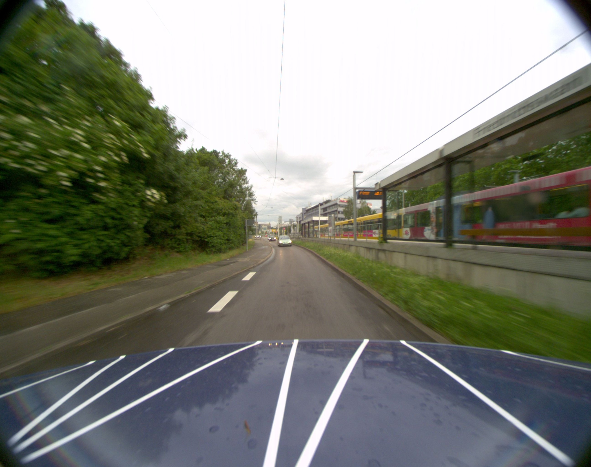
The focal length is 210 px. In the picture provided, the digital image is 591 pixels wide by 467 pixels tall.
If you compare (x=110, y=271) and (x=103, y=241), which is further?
(x=110, y=271)

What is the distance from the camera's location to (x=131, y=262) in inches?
310

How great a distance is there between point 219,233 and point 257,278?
21.4 ft

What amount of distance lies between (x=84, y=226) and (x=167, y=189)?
3.32 m

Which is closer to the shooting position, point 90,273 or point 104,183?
point 104,183

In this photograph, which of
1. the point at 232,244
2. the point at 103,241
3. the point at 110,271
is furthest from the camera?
the point at 232,244

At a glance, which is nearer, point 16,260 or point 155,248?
point 16,260

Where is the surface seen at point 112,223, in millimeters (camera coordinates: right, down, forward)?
(-5441, -371, 6115)

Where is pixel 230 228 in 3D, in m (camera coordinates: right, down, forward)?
(-4.81, -0.53, 15.04)

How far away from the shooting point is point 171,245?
10333 mm

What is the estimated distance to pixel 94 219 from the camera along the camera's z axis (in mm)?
5784

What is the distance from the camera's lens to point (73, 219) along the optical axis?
17.0ft

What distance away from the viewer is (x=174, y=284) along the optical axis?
675 centimetres

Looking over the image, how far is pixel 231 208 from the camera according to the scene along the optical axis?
14082mm

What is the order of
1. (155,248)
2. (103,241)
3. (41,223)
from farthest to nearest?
(155,248), (103,241), (41,223)

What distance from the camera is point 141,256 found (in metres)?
8.06

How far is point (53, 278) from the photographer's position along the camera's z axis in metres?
5.78

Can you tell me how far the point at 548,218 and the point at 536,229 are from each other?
671mm

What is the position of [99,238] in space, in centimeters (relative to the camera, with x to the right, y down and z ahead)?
(-555, 7, 585)

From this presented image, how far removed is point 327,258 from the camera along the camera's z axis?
11272mm

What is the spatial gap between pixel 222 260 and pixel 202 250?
2112mm

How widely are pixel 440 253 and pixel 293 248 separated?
19457 mm

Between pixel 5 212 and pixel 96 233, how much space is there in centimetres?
181
